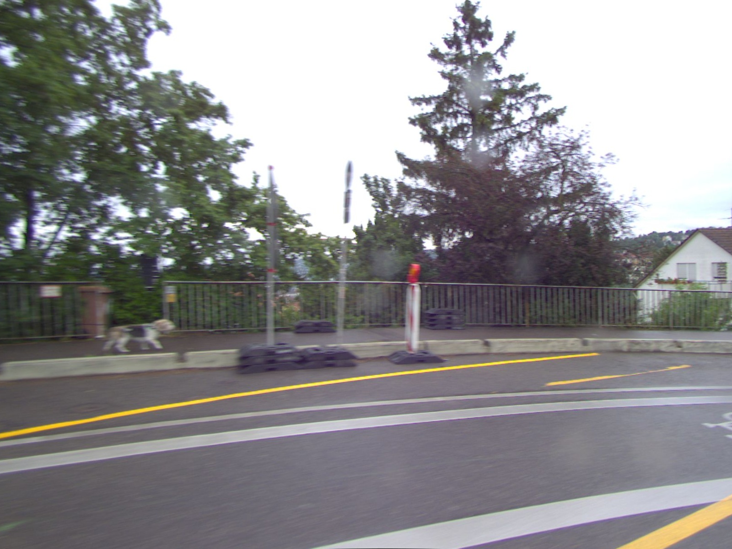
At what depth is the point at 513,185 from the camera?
10488 millimetres

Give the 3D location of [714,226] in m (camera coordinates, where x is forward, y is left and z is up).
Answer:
(33.32, -26.77, 3.56)

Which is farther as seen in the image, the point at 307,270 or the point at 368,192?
the point at 368,192

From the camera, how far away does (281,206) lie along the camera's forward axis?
34.6ft

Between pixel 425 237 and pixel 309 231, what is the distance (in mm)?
3461

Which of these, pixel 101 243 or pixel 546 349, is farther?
pixel 101 243

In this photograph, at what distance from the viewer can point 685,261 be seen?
34.4 meters

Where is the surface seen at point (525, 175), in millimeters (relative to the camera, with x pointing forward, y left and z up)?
(10260, -3692, 2198)

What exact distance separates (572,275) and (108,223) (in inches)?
445

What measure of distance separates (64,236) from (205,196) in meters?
3.45

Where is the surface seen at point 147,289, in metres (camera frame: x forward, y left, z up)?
(10.14, 4.79, -0.31)

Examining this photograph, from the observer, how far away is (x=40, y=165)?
788 cm

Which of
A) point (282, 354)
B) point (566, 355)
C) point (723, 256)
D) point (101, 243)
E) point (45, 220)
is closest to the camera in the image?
point (282, 354)

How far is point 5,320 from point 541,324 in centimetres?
1147

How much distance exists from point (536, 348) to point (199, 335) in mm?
6248

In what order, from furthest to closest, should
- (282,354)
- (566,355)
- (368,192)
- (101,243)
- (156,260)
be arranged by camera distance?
1. (368,192)
2. (156,260)
3. (101,243)
4. (566,355)
5. (282,354)

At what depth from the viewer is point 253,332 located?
10.5 metres

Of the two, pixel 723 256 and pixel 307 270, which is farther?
pixel 723 256

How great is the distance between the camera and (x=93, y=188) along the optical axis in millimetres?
10165

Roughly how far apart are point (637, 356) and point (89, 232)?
11.8 metres

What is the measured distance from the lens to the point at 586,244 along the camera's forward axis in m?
11.1

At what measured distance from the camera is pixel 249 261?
1048 cm

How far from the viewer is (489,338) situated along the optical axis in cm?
767
